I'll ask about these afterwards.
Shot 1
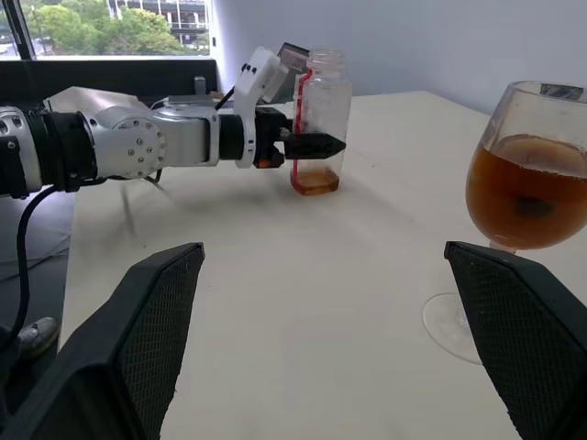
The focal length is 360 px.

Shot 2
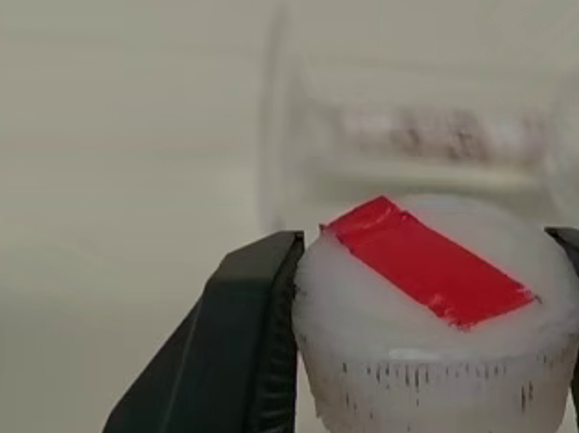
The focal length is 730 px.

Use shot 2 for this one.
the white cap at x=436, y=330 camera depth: 7.7 cm
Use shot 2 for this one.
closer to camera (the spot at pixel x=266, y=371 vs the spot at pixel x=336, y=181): the spot at pixel x=266, y=371
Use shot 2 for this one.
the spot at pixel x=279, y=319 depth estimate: 7.8 cm
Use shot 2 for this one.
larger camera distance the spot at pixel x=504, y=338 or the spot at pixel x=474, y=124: the spot at pixel x=474, y=124
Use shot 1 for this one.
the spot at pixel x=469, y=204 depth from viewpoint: 23.0 cm
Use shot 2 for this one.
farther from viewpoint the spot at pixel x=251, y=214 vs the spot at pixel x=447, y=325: the spot at pixel x=251, y=214
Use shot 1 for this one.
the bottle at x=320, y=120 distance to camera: 39.1 cm
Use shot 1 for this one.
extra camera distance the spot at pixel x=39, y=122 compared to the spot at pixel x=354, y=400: 4.7 cm
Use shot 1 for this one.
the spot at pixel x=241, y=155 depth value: 37.3 cm
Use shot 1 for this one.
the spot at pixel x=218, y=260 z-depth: 35.1 cm
